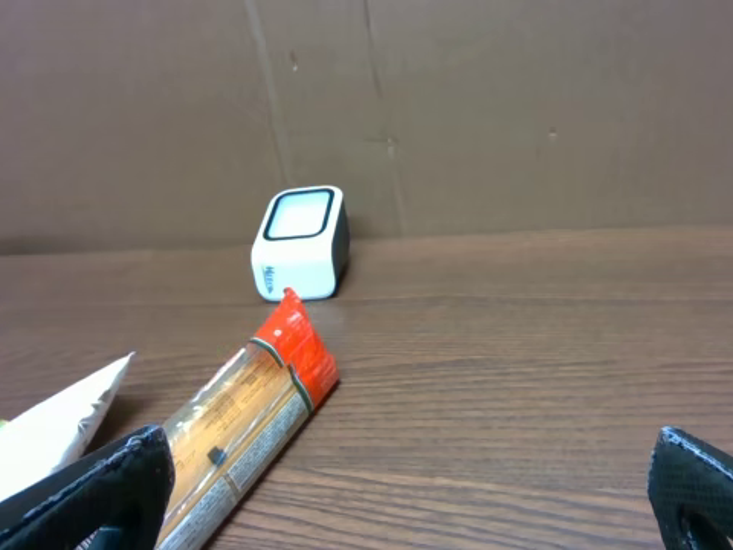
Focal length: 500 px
> Where's the long packet at (245,414) relative to the claw, left or right?
I'm going with left.
> how far do I still have to push forward to be even with the long packet at (245,414)
Still 17.0cm.
